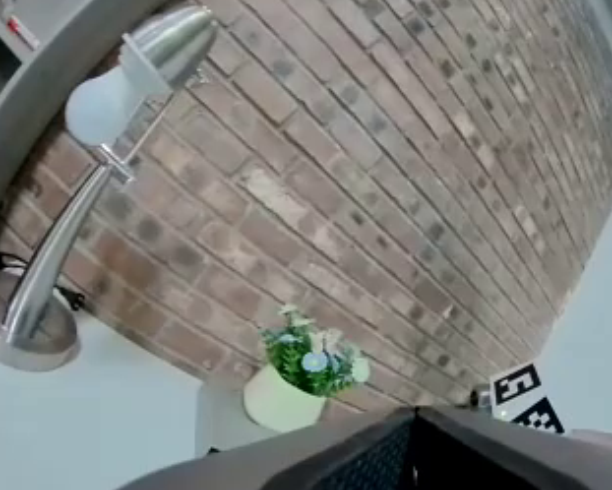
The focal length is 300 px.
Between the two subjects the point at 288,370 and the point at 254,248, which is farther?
the point at 254,248

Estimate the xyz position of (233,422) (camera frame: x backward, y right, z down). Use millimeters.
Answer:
(-396, -116, 242)

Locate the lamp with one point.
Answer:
(136,85)

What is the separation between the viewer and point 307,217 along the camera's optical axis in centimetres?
55.5

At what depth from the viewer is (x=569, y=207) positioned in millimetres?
745

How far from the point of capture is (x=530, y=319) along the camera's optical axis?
0.756m

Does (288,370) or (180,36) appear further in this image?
(288,370)

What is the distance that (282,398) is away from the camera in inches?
16.99

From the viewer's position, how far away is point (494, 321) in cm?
71.1

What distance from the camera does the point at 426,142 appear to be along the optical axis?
23.22 inches

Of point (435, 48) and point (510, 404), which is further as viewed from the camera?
point (435, 48)

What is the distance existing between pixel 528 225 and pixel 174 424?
94.4 centimetres

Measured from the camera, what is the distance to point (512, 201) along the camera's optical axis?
67.1 cm

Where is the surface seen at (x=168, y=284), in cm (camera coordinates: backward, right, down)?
(-51.6, -23.4, 6.2)

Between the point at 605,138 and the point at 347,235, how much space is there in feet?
3.954

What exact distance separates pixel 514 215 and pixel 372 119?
19.19 inches

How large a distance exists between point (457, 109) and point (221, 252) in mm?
587

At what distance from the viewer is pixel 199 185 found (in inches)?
20.09
